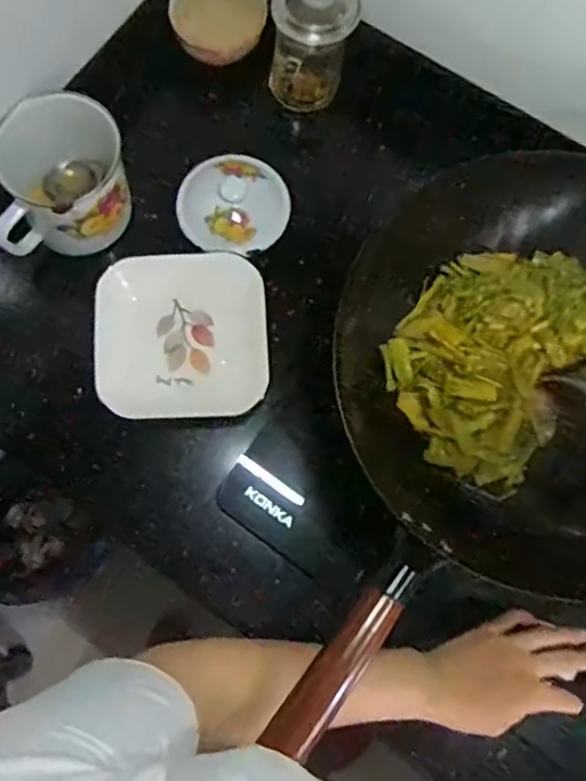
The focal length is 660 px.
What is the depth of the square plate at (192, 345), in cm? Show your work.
Edge pixels: (93, 339), (268, 339)
Physical size: about 18.4 cm
Size in pixels = 268 - 93 = 175 px
Distance = focal length * physical size / size in pixels = 660 * 18.4 / 175 = 69.4 cm
